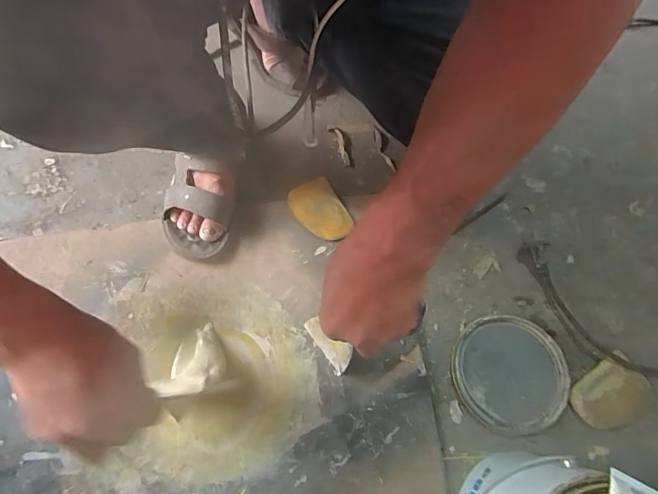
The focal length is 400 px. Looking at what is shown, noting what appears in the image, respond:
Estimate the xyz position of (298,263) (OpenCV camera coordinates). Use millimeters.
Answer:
(-42, 22, 539)

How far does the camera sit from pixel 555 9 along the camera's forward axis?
7.75 inches

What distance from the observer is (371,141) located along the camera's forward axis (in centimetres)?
61.5

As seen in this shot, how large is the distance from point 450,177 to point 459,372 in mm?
334

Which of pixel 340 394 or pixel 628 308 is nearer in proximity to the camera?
pixel 340 394

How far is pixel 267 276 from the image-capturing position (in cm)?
53.2

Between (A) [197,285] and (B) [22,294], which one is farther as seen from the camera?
(A) [197,285]

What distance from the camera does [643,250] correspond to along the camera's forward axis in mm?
573

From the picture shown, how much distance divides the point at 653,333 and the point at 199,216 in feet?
2.07

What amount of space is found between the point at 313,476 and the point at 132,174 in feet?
1.57

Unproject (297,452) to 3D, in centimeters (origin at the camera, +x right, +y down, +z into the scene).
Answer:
(-3.6, 23.7, 45.6)

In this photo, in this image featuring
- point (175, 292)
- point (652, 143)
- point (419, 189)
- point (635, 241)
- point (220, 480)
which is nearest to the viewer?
point (419, 189)

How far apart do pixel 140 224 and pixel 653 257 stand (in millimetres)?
732

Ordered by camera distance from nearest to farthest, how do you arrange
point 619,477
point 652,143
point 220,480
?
point 619,477 < point 220,480 < point 652,143

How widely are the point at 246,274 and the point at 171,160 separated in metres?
0.22

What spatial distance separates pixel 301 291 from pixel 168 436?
0.23 metres

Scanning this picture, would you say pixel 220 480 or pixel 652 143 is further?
pixel 652 143

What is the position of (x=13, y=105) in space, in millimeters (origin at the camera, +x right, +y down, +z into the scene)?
(-183, -82, 229)

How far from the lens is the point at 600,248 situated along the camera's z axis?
1.865 feet

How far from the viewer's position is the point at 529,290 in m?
0.54

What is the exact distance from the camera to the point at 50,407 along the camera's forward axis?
27.3 centimetres

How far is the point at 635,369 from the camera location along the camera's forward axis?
0.50 meters

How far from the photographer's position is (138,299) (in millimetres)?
512
